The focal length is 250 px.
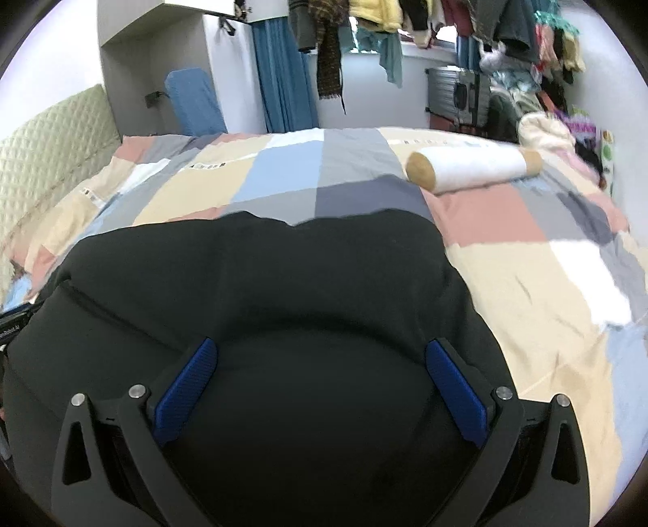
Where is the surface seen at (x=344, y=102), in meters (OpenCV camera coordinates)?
(0.200, -1.366, 1.739)

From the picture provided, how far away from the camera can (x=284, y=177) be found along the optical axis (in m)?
0.458

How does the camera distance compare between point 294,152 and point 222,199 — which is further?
point 294,152

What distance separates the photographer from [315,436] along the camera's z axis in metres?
0.073

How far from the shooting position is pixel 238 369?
0.095 metres

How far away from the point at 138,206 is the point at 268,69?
170.4 centimetres

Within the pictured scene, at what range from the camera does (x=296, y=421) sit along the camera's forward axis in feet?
0.252

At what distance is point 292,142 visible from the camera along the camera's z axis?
619 millimetres

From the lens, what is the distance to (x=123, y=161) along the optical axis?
62.7 cm

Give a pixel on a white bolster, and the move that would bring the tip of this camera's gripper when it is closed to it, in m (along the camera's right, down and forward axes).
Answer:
[474, 168], offset (0.259, -0.203, 0.212)

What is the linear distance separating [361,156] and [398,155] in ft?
0.274

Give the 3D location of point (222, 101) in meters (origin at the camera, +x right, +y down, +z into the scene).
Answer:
(-0.557, -0.944, 1.114)

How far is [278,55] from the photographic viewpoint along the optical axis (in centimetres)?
137.7

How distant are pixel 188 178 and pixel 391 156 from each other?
48.2 cm

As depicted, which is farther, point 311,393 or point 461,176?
point 461,176

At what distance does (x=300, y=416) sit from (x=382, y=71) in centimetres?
222.2

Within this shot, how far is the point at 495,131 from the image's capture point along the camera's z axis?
3.891ft
